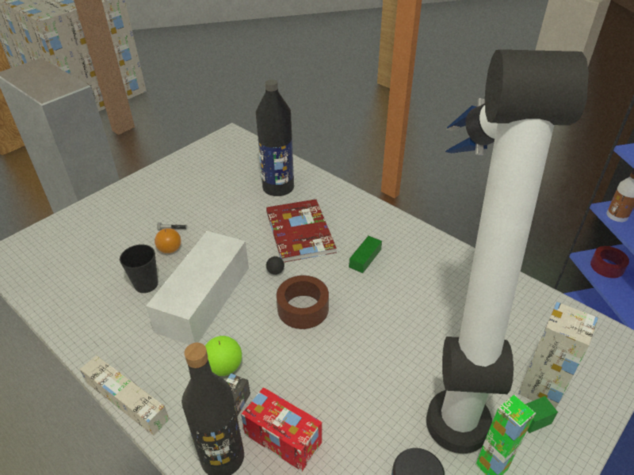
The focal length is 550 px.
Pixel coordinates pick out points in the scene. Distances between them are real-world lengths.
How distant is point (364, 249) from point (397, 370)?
319mm

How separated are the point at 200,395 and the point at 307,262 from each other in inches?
22.17

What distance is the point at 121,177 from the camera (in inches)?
107.73

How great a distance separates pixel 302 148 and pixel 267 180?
148.6 cm

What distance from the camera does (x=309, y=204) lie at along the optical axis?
1.443 metres

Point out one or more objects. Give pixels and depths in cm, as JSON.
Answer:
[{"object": "bottle", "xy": [211, 416], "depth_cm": 80.2}, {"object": "block", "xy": [364, 254], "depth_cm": 128.2}, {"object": "book", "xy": [300, 230], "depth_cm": 136.7}, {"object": "box", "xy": [558, 354], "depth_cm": 92.7}]

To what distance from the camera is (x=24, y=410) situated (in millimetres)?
1789

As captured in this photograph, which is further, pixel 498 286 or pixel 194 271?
pixel 194 271

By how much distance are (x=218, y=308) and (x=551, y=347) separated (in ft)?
2.161

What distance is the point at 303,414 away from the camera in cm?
93.4

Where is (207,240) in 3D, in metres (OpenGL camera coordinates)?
(-0.246, -0.006, -1.238)

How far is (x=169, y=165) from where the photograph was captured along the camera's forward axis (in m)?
1.610

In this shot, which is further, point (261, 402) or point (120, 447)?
point (120, 447)

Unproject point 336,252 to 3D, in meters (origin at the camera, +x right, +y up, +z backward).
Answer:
(0.047, -0.035, -1.330)

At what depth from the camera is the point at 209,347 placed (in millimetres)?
1043

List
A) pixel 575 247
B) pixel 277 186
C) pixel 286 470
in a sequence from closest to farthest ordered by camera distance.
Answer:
pixel 286 470
pixel 277 186
pixel 575 247

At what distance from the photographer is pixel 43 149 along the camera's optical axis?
198.7cm

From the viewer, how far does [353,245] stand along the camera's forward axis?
53.15 inches
